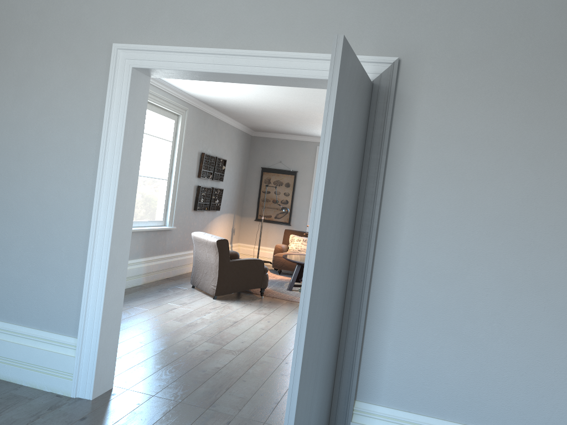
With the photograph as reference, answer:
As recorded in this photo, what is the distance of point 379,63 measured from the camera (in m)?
2.62

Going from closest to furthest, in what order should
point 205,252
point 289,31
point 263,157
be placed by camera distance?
point 289,31 → point 205,252 → point 263,157

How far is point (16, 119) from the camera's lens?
3.22 m

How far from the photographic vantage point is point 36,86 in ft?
10.4

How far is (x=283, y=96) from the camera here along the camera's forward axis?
6451 mm

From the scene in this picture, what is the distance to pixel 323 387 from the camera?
7.98 feet

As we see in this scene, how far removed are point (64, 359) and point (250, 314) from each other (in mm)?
2884

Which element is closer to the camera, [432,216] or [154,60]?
[432,216]

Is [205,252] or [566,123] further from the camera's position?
[205,252]

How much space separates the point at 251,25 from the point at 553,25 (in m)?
1.58

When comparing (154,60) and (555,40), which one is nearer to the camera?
(555,40)

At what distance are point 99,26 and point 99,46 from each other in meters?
0.12

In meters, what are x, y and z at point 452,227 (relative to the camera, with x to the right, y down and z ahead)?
(0.87, 0.10, 2.54)

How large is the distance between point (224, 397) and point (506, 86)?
2.58 m

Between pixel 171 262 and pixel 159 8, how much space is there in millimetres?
4984

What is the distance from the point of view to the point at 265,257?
1026 centimetres

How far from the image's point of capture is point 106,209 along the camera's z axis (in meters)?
3.02

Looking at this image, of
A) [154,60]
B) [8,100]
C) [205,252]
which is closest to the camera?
[154,60]

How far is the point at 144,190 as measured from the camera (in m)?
26.4

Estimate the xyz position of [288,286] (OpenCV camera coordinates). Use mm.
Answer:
(81, 1183, 7532)

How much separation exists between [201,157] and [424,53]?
5.83 m

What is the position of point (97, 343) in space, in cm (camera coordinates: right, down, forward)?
(-115, 83, 303)

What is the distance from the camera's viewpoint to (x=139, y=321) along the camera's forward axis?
192 inches
